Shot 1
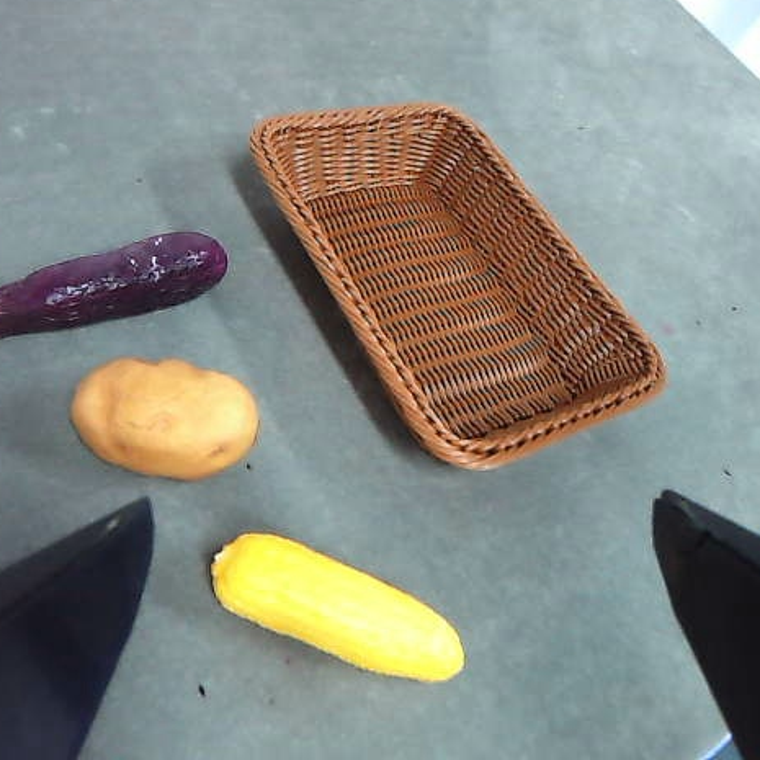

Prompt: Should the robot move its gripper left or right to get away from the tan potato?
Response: Right.

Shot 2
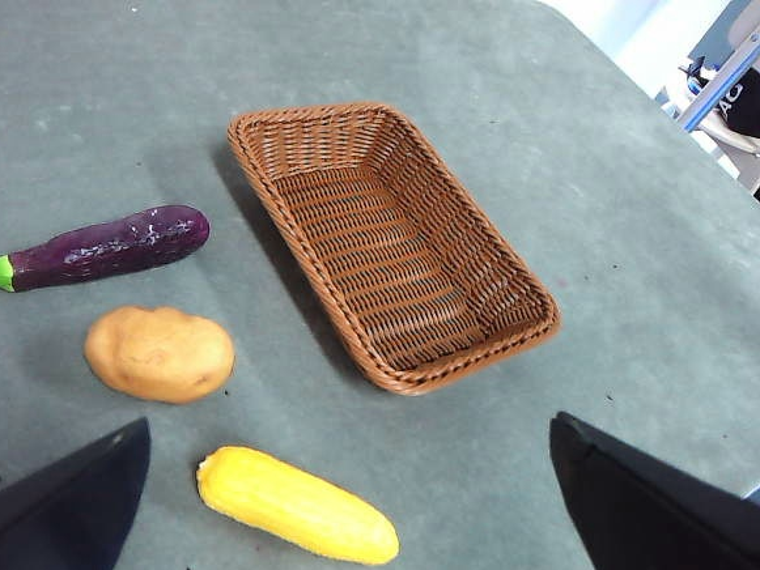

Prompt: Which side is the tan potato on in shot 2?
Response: Left.

